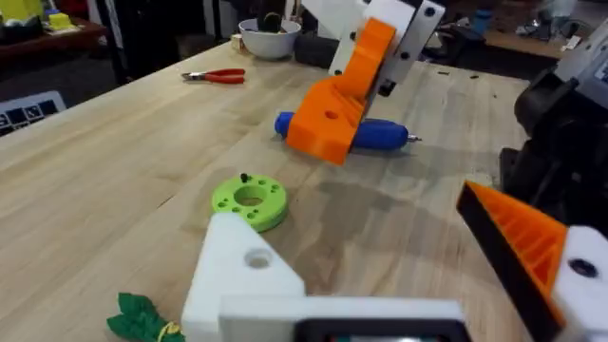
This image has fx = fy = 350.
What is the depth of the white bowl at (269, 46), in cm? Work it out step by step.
Real span ≈ 12.5 cm
Opposite edges: (242, 38), (294, 40)
Span in pixels = √((294 - 242)² + (40 - 38)²) = 52 px
Depth = focal length · real span / span in pixels = 350 · 12.5 / 52 = 84.1 cm
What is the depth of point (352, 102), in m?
0.226
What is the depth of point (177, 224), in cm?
39.4
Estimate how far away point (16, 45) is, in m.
1.196
